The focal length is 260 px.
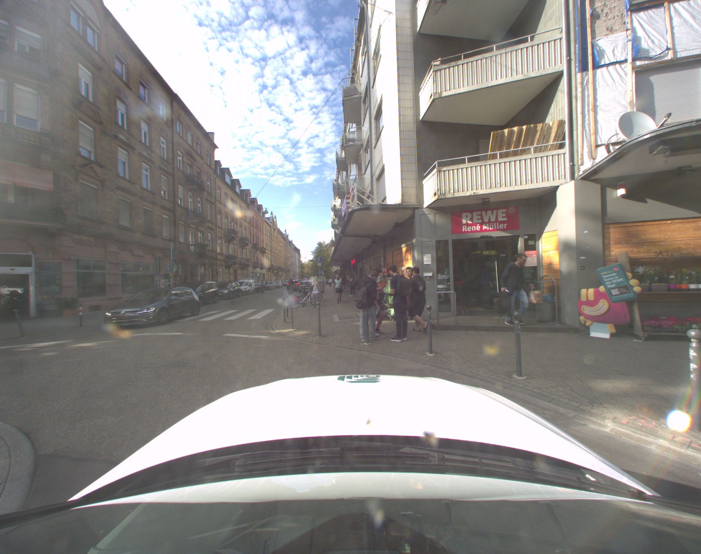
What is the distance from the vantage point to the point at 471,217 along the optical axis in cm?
762

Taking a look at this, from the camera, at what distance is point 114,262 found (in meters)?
16.7

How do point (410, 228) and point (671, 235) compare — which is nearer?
point (671, 235)

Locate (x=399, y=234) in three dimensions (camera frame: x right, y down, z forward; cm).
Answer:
(169, -153, 1002)

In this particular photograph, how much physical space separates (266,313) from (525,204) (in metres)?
11.5

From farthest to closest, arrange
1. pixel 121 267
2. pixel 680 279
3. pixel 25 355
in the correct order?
pixel 121 267, pixel 25 355, pixel 680 279

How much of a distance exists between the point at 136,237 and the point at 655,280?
26.3 m

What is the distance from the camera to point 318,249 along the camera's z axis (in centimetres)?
7900

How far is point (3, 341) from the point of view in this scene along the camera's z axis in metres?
8.21

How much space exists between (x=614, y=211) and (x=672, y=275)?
5.35 ft

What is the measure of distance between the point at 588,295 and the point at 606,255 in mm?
1015

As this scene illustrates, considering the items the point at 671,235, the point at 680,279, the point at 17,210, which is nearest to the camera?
the point at 680,279

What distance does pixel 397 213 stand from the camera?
330 inches

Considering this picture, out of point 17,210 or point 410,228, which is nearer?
point 410,228

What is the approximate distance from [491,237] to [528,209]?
1152 mm

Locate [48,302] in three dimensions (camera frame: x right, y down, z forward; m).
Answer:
(-14.84, 1.30, 12.68)

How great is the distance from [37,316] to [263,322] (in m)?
12.3

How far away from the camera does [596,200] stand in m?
5.92

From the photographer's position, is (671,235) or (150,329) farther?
(150,329)

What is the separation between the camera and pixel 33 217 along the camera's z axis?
12.3m

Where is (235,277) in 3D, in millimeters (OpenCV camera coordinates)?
(-18807, 272, 41033)

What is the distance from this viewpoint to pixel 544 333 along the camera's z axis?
600cm

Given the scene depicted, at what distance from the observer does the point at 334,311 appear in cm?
1220
